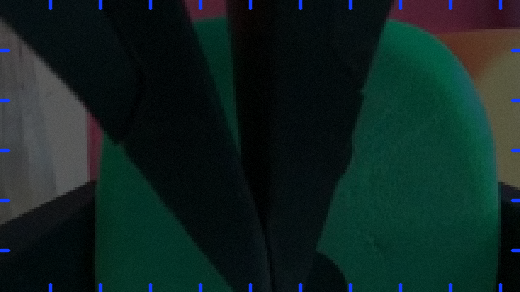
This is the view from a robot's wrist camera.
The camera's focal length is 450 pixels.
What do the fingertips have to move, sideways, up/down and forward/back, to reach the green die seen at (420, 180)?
1.8 cm to the right; 1.9 cm up; 2.6 cm back
